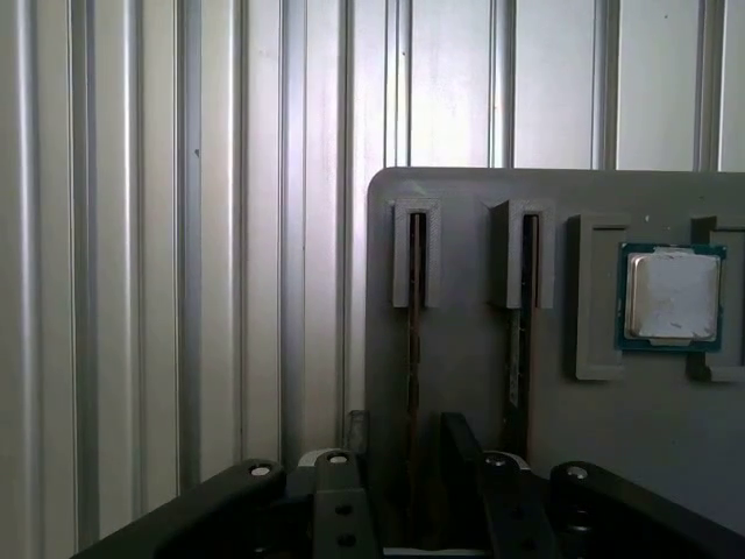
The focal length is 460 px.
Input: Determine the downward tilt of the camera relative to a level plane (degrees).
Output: 89
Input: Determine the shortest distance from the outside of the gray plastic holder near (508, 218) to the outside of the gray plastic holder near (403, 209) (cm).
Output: 1.9
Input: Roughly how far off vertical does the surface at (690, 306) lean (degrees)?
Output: 88
